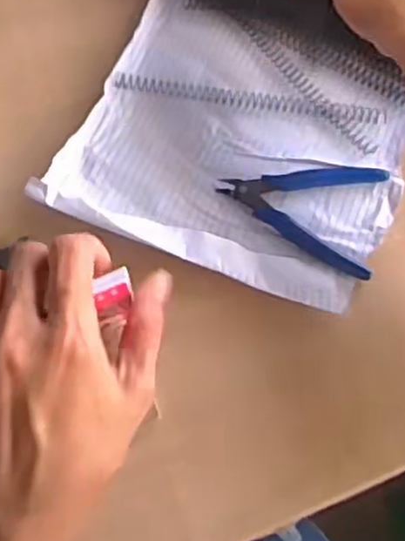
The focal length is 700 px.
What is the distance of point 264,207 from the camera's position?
0.507 meters

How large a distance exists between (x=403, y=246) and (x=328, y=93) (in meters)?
0.133

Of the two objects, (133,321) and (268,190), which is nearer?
(133,321)

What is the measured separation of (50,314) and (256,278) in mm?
208

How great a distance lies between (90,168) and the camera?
0.496 m

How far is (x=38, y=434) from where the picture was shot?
0.295 metres

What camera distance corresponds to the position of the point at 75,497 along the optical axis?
310 millimetres

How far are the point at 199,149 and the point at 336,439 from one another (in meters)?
0.227

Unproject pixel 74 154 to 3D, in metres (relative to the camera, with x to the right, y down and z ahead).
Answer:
(-0.092, -0.083, 0.496)

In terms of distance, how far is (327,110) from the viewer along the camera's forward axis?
53.2cm

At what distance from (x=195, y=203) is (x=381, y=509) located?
1.084 metres

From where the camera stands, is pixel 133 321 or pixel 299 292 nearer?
pixel 133 321

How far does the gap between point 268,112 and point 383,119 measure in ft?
0.292

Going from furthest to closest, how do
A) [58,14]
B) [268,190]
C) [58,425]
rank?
[58,14]
[268,190]
[58,425]

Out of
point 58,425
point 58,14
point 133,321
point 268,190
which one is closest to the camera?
point 58,425

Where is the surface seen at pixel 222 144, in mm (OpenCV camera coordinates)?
(15, -96, 526)

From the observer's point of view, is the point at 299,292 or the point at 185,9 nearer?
the point at 299,292

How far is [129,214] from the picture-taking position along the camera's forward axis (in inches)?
19.06

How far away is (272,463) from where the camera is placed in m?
0.470

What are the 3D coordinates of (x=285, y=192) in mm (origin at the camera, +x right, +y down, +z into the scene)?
(61, -57, 512)

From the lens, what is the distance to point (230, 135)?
529 millimetres

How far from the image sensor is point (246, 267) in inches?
18.78

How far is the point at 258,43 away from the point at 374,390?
28.1cm
